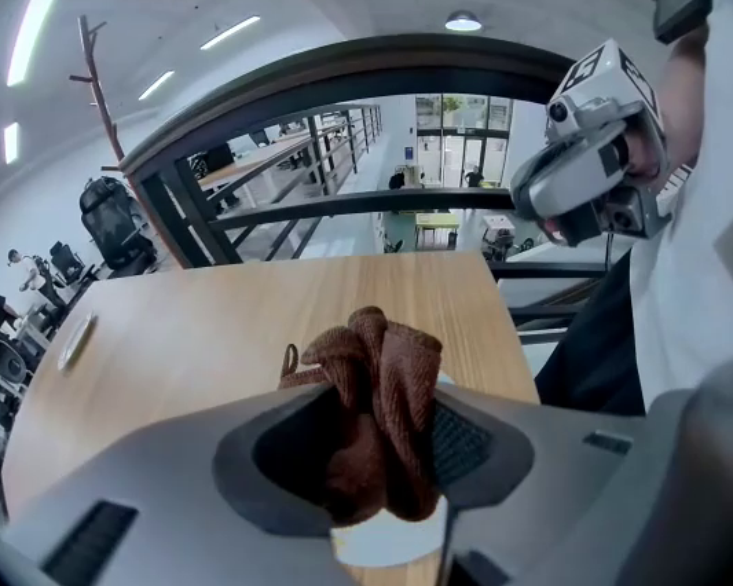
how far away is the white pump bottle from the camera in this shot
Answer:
No white pump bottle in this image.
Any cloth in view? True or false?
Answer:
True.
